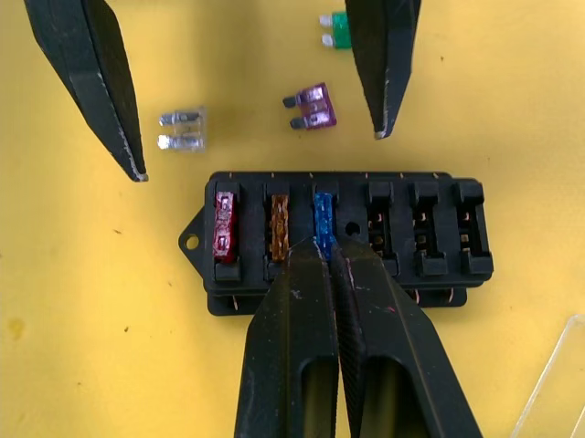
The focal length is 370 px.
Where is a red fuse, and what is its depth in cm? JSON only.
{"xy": [224, 236], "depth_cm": 11.2}
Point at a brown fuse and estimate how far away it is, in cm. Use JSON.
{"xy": [277, 250], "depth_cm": 11.5}
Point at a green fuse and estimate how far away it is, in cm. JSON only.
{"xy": [340, 40], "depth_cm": 15.5}
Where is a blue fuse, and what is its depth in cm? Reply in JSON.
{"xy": [324, 200], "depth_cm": 11.5}
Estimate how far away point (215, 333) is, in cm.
13.0
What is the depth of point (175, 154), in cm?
14.3
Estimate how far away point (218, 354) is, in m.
0.129
